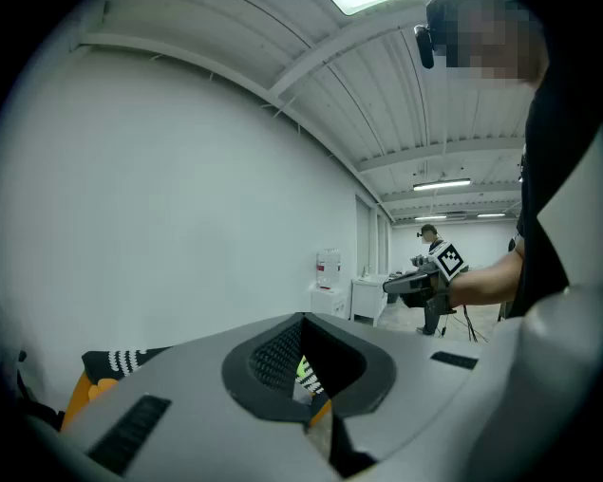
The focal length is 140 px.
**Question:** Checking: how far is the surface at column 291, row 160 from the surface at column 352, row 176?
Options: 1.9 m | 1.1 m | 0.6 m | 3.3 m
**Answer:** 1.9 m

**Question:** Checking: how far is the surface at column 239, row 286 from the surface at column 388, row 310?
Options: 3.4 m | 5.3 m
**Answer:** 3.4 m

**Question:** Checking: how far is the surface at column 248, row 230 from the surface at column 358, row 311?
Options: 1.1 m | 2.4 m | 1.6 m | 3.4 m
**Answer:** 2.4 m

